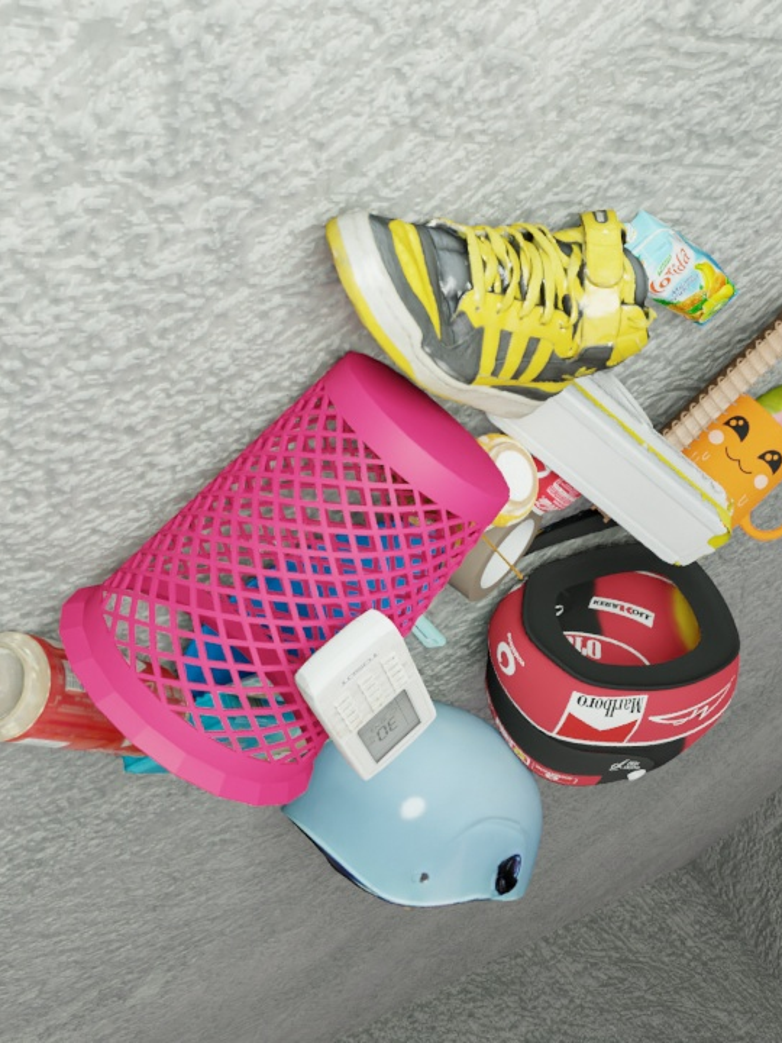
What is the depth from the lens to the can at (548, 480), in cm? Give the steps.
Edges: (628, 390), (535, 514)
Real size parallel to the image plane ≈ 11.4 cm
Size in the image = √((628 - 535)² + (514 - 390)²) = 155 px
Focal length ≈ 1330 px
Depth = focal length × real size / size in the image = 1330 × 11.4 / 155 = 97.8 cm
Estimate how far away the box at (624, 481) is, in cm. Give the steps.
Edges: (551, 396), (727, 540)
Real size parallel to the image plane ≈ 15.9 cm
Size in the image = √((727 - 551)² + (540 - 396)²) = 227 px
Depth = focal length × real size / size in the image = 1330 × 15.9 / 227 = 93.2 cm
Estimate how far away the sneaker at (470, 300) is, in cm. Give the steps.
Edges: (357, 312), (653, 314)
Real size parallel to the image plane ≈ 16.3 cm
Size in the image = √((653 - 357)² + (314 - 312)²) = 296 px
Depth = focal length × real size / size in the image = 1330 × 16.3 / 296 = 73.2 cm
